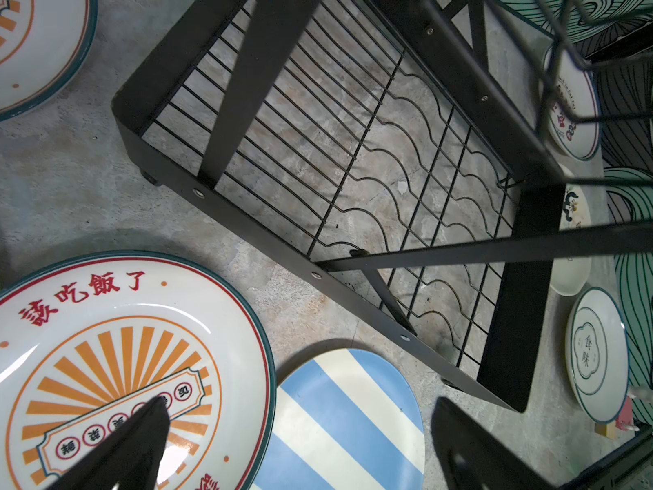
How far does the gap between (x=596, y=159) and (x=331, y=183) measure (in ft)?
2.07

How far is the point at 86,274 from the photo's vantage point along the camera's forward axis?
16.1cm

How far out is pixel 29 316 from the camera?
147 millimetres

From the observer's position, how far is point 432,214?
339mm

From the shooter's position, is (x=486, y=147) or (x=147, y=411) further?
(x=486, y=147)

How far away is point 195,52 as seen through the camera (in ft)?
0.65

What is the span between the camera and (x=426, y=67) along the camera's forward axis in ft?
1.09

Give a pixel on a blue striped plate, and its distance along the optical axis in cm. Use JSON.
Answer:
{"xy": [336, 424], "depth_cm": 25.6}

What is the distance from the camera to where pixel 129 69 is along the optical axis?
0.20m

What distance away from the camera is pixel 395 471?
28.4 cm

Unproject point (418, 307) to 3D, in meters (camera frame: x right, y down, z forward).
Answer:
(0.103, 0.067, 0.325)

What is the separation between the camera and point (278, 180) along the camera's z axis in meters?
0.25

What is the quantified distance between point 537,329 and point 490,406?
123mm

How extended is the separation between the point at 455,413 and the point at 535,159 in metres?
0.38

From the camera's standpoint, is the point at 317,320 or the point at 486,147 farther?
the point at 486,147

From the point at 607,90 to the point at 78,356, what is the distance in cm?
101.8

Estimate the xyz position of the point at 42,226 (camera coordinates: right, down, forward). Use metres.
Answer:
(-0.189, -0.012, 0.165)

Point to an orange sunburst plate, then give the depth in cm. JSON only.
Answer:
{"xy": [83, 361], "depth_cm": 16.5}

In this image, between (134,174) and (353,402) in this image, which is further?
(353,402)
